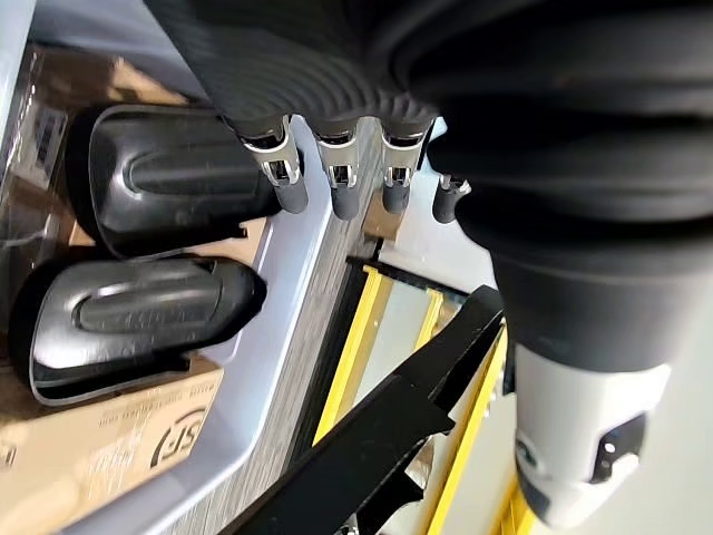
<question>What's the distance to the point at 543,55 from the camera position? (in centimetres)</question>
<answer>About 4.3 centimetres from the camera.</answer>
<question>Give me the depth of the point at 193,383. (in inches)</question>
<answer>Roughly 19.9 inches from the viewpoint.</answer>
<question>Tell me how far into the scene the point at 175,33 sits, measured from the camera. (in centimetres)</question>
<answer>About 6.9 centimetres.</answer>
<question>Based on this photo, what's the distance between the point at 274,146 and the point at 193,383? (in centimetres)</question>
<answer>It's about 47.6 centimetres.</answer>
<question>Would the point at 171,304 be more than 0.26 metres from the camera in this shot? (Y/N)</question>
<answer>Y</answer>
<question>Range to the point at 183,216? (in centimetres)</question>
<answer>The depth is 43.5 centimetres.</answer>
